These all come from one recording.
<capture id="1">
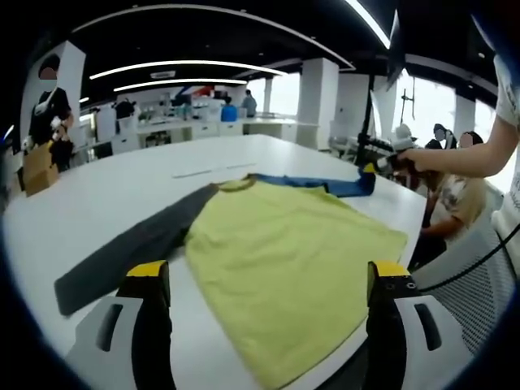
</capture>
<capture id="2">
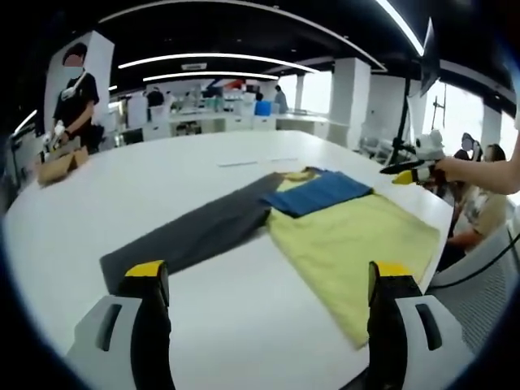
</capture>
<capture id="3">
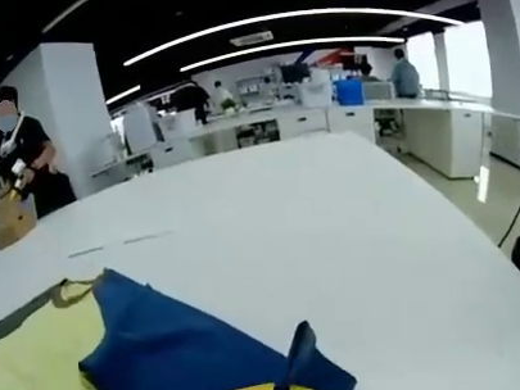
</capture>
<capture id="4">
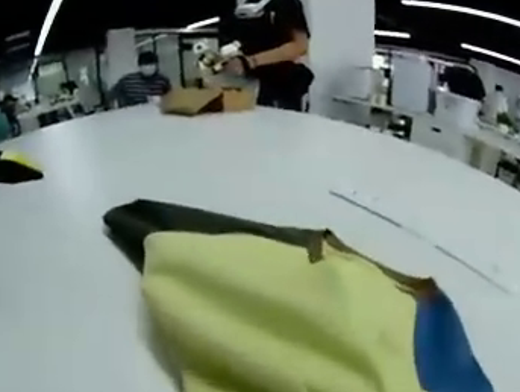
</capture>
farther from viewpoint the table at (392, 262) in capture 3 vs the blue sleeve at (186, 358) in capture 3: The table.
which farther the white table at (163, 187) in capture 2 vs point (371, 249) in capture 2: The white table at (163, 187) in capture 2.
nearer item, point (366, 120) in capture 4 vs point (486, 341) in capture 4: Point (486, 341) in capture 4.
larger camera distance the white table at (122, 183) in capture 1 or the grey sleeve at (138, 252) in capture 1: The white table.
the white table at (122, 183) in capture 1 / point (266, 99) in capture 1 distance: 6.18 metres.
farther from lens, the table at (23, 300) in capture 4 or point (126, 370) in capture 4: The table at (23, 300) in capture 4.
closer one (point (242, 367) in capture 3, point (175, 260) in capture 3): Point (242, 367) in capture 3.
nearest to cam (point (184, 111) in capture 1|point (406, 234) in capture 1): Point (406, 234) in capture 1.
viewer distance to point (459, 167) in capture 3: 2.13 metres.
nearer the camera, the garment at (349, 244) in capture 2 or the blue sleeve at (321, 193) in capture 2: The garment.
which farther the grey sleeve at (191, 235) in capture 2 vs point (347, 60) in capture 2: Point (347, 60) in capture 2.
